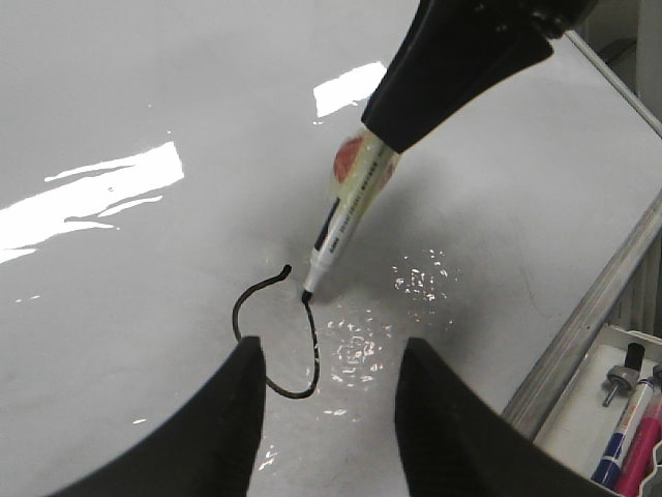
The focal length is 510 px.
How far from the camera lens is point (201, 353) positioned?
0.225m

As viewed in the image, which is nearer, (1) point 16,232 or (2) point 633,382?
(1) point 16,232

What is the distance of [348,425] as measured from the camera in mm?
240

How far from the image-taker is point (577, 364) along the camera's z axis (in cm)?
32.2

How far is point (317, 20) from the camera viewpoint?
1.254 feet

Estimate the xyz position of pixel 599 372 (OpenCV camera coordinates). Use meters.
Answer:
(0.273, 0.147, 0.526)

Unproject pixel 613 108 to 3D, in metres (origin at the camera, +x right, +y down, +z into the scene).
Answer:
(0.300, -0.127, 0.548)

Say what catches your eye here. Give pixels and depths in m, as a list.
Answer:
- tray (579, 429): 0.468 m
- marker (347, 217): 0.243 m

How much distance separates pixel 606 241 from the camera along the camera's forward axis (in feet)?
1.372

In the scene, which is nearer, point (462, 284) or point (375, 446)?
point (375, 446)

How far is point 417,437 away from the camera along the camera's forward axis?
9.7 centimetres

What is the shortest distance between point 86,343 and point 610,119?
0.529 metres

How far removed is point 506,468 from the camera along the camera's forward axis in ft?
0.224

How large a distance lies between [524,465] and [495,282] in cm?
27.8

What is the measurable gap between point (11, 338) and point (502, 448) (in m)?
0.191

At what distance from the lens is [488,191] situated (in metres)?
0.379

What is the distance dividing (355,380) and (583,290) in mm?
212

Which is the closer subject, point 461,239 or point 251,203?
point 251,203
